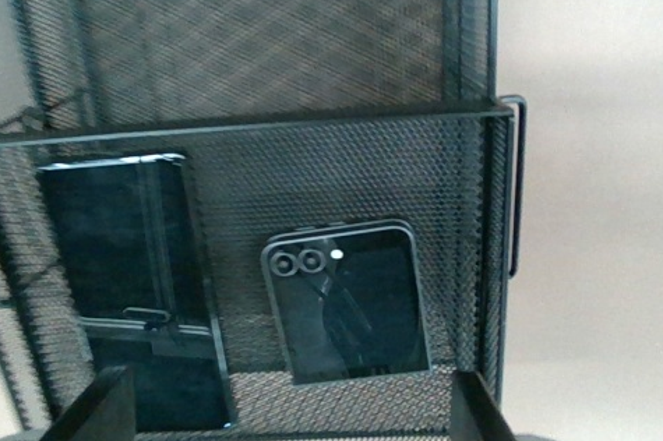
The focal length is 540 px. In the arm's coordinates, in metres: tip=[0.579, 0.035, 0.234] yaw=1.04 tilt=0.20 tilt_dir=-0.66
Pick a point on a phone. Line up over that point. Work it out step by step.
Phone: pixel (344, 282)
Spot straight below the gripper: (313, 244)
Gap right in the picture ~ 0.014 m
Gap up in the picture ~ -0.021 m
Picture right, in the arm's axes = (cos(yaw), sin(yaw)) = (cos(1.04), sin(1.04)) = (0.506, 0.862)
Picture up, in the arm's axes = (-sin(yaw), cos(yaw)) = (-0.862, 0.506)
Move = gap right * picture right + gap up * picture up = 0.014 * (0.506, 0.862) + (-0.021) * (-0.862, 0.506) = (0.025, 0.001) m
New position = tip + move = (0.579, 0.035) + (0.025, 0.001) = (0.604, 0.036) m
Distance to move = sqrt(0.025**2 + 0.001**2) = 0.025 m
Lined up to begin with (within 0.02 m)? 0.025 >= 0.02, so no
